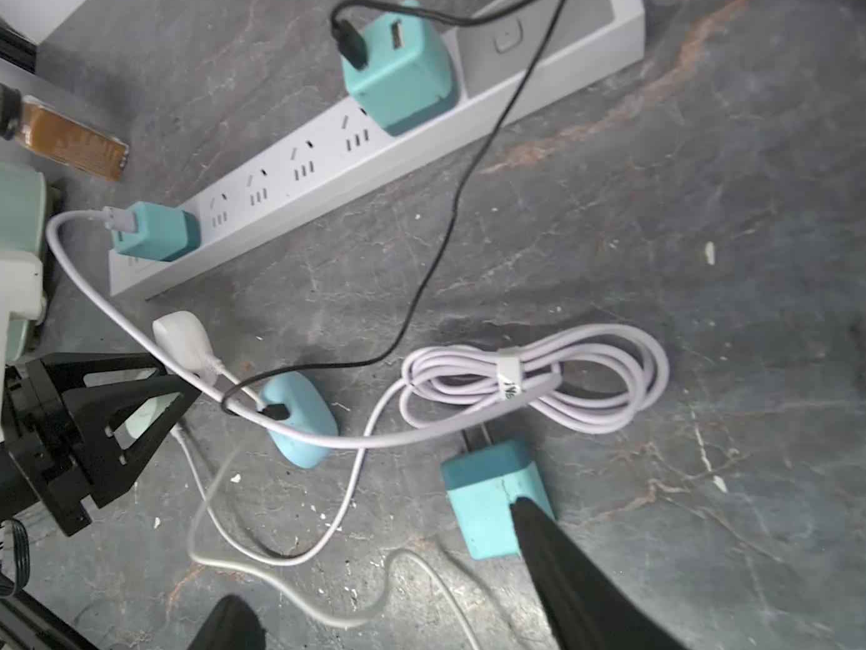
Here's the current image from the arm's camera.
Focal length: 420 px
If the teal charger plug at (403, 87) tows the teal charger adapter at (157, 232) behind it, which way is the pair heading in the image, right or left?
right
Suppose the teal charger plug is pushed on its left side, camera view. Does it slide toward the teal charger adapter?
no
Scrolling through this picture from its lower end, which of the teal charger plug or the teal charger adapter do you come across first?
the teal charger adapter
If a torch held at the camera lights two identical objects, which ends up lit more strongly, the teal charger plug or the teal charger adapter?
the teal charger plug
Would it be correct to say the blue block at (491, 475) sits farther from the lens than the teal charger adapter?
no
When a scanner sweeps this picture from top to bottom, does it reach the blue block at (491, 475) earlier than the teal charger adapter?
no
